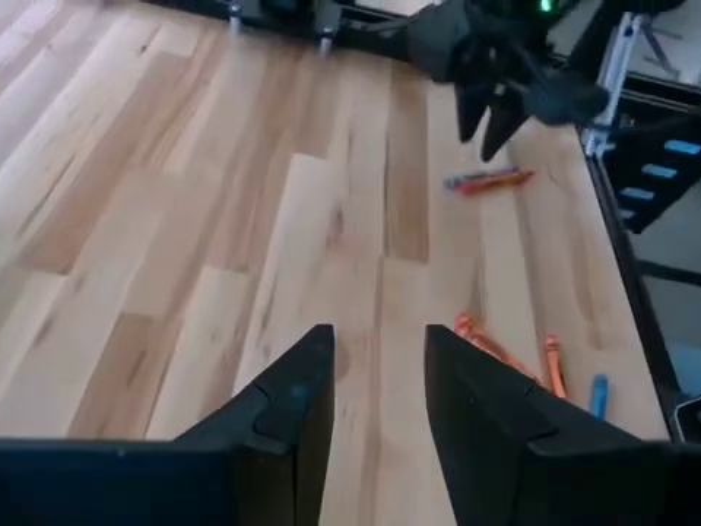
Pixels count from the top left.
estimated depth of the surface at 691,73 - 240.4 cm
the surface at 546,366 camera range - 36.2 cm
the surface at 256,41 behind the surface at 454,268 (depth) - 14.1 cm
